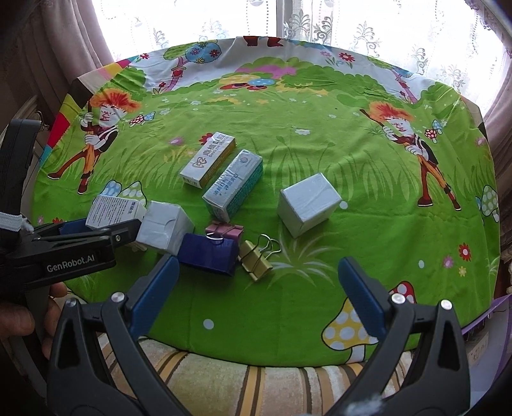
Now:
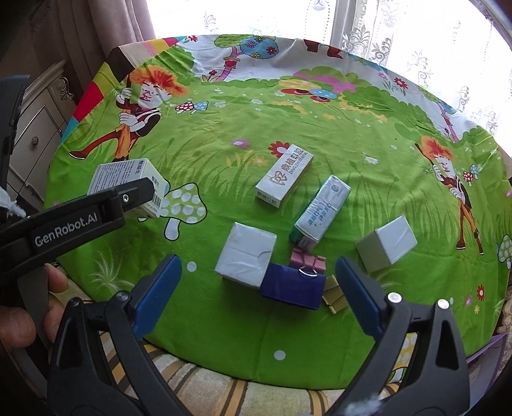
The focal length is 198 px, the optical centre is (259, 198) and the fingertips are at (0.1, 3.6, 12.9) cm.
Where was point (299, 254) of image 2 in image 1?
[216, 225]
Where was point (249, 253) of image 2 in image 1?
[159, 223]
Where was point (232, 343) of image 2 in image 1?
[167, 312]
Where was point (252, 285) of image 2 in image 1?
[161, 249]
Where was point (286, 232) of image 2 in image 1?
[206, 207]
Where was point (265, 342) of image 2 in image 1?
[194, 311]
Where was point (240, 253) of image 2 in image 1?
[153, 224]
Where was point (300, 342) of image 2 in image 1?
[227, 311]
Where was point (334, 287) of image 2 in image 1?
[249, 252]
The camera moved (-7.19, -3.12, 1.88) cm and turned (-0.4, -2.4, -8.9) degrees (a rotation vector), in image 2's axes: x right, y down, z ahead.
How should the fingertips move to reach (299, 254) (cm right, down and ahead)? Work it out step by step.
Match in image 1: (216, 225)
Lens distortion: small
Corrected for the turn = (216, 225) rotated by (0.4, 2.4, 8.9) degrees = (221, 217)
Disparity in x = 221 − 299 = -78 px
Pixels from centre = 221 − 259 = -38 px
Depth = (focal length × move right − pixels from centre × move ahead) ÷ disparity = (198 × (-7.19) − (-38) × 1.88) ÷ (-78) = (-1423.62 − (-71.44)) ÷ (-78) = -1352.18 ÷ (-78) = 17.3 cm
Right of the camera ≈ 3.7 cm
Down from the camera ≈ 5.1 cm
From the fingertips = (right, down, depth) − fingertips = (3.7, 5.1, 17.3) − (0.1, 3.6, 12.9) = (3.6, 1.5, 4.4) cm
Between the fingers? no
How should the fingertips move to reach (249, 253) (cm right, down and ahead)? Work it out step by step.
Match in image 1: (159, 223)
Lens distortion: too large to triangulate
Estimated depth ≈ 13.3 cm
Right of the camera = (x − centre x) × depth ÷ focal length = (249 − 259) × 13.3 ÷ 198 = -0.7 cm
Down from the camera = (y − centre y) × depth ÷ focal length = (253 − 198) × 13.3 ÷ 198 = 3.7 cm
From the fingertips = (right, down, depth) − fingertips = (-0.7, 3.7, 13.3) − (0.1, 3.6, 12.9) = (-0.8, 0.1, 0.4) cm
Between the fingers? yes
